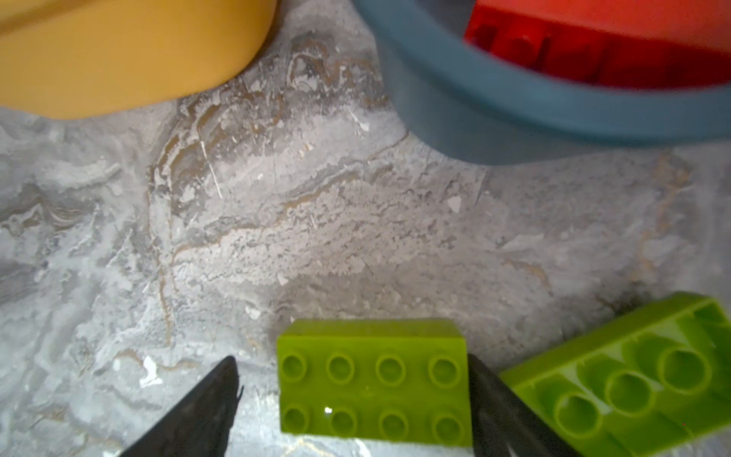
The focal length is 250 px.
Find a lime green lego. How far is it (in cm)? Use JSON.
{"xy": [374, 379], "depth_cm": 8.2}
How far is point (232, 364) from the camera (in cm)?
8.9
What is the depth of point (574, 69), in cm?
7.3
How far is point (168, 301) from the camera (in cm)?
12.0
